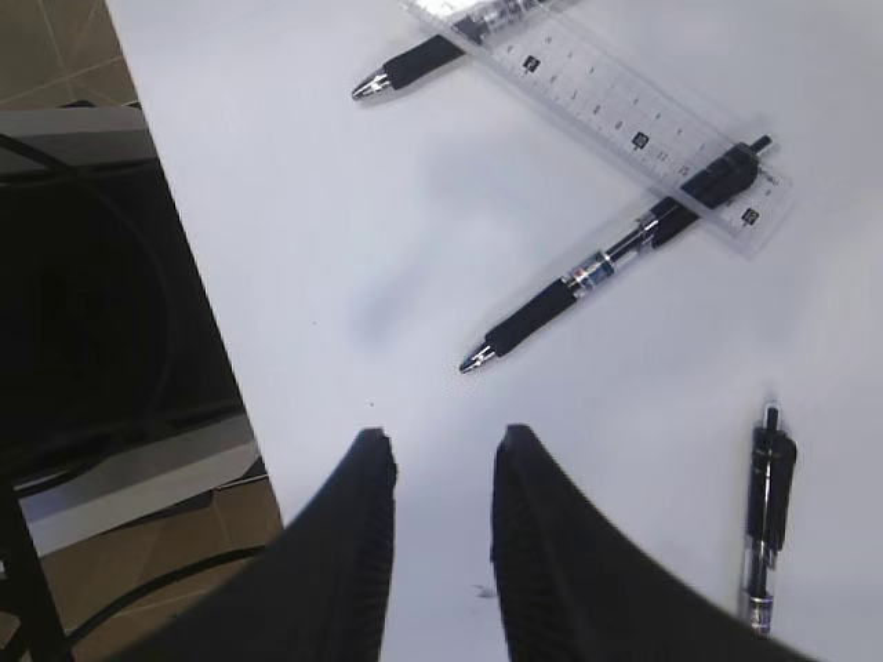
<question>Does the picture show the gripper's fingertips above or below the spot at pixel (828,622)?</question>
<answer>Above.</answer>
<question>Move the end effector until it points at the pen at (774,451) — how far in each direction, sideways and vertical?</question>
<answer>13.4 cm right, 9.0 cm down.</answer>
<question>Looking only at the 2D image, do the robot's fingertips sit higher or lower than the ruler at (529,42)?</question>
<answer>Lower.</answer>
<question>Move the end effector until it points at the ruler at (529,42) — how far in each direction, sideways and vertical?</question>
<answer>3.8 cm right, 5.7 cm up.</answer>
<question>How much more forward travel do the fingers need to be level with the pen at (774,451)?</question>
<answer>About 11.7 cm.</answer>
